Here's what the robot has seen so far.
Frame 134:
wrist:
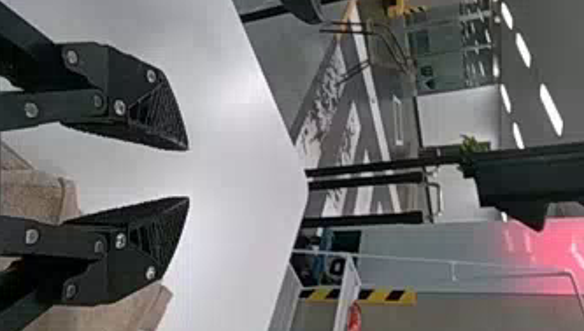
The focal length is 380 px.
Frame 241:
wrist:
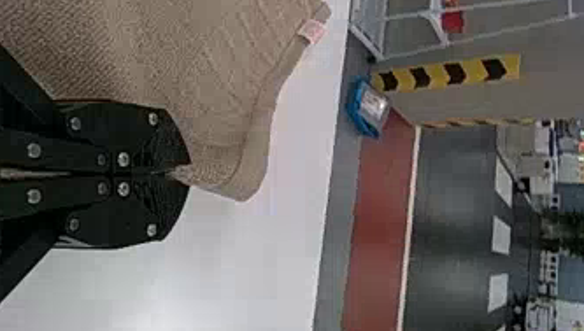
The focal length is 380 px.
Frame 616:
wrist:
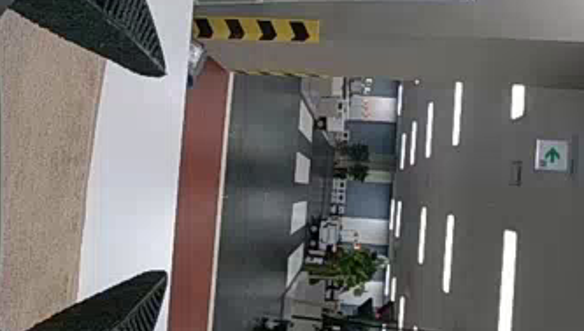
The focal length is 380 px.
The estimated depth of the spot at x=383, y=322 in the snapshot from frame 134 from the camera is 83 in.
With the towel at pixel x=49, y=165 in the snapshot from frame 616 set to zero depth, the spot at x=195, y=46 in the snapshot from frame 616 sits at 72 in.
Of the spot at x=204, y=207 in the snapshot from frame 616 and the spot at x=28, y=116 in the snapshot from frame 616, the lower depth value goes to the spot at x=28, y=116 in the snapshot from frame 616.
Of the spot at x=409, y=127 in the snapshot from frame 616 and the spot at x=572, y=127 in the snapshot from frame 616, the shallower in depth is the spot at x=572, y=127 in the snapshot from frame 616.
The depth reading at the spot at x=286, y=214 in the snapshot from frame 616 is 249 in.
